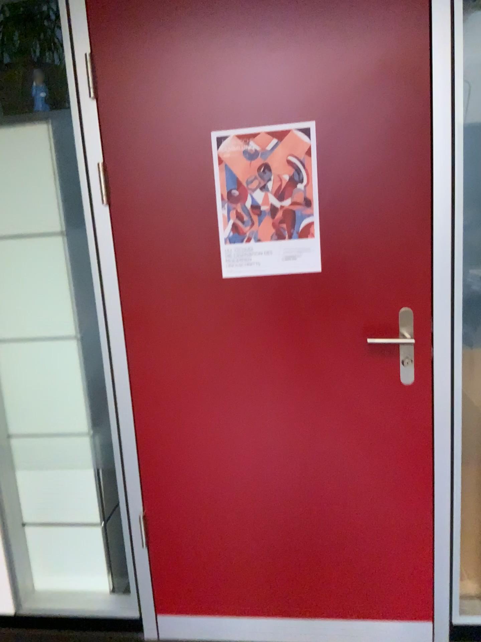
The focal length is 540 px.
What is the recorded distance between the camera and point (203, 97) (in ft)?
5.02

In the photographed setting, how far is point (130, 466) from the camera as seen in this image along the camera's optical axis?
69.7 inches

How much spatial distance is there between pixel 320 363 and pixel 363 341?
145 millimetres

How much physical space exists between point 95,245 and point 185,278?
0.30 m

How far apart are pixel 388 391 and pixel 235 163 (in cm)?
82

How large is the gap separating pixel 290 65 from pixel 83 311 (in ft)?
3.34

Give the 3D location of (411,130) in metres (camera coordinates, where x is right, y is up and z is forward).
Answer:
(0.47, 0.50, 1.48)

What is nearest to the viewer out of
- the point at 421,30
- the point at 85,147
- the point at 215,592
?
the point at 421,30

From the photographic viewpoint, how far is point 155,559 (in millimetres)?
1831

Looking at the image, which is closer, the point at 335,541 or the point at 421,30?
the point at 421,30

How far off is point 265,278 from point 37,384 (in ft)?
2.99

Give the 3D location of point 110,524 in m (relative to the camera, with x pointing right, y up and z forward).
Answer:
(-0.48, -0.79, 2.01)

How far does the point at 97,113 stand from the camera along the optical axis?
157 cm

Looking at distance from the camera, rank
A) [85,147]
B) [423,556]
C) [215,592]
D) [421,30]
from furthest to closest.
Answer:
1. [215,592]
2. [423,556]
3. [85,147]
4. [421,30]

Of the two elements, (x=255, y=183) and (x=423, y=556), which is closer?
(x=255, y=183)

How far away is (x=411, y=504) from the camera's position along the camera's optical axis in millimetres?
1680

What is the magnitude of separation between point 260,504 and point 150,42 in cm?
144

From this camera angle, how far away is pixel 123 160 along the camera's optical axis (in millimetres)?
1594

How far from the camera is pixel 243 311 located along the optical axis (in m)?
1.63

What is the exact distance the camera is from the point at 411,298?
1564 mm

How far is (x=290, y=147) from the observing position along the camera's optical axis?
152 cm

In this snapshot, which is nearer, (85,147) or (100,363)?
(85,147)

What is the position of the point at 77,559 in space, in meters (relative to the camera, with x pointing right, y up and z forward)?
(-0.61, -0.92, 2.02)
